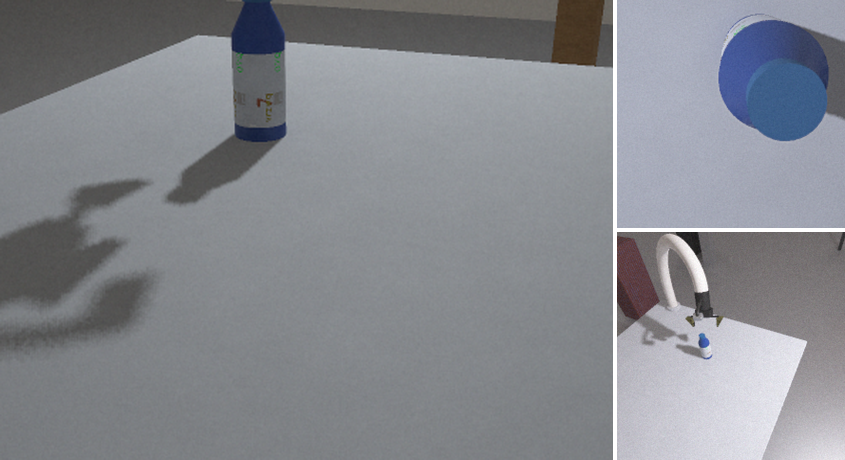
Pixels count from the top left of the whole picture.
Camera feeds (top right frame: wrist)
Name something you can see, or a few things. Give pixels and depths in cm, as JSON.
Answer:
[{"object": "bottle", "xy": [776, 84], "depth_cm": 13.5}]

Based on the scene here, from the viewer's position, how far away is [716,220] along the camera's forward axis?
325 millimetres

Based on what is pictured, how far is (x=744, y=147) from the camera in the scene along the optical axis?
30.5 cm

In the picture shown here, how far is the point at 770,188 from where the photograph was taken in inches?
12.45

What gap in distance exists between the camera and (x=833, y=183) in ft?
1.033

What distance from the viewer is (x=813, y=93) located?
0.136 m

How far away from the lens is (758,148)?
305mm
